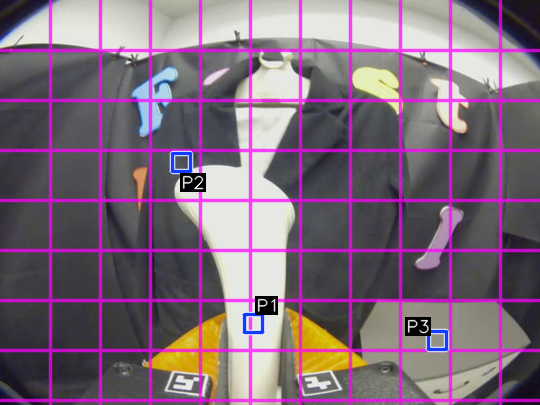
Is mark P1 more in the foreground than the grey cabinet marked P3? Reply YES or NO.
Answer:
YES
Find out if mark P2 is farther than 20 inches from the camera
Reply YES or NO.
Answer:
NO
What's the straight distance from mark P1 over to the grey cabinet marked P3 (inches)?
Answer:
About 19.0 inches
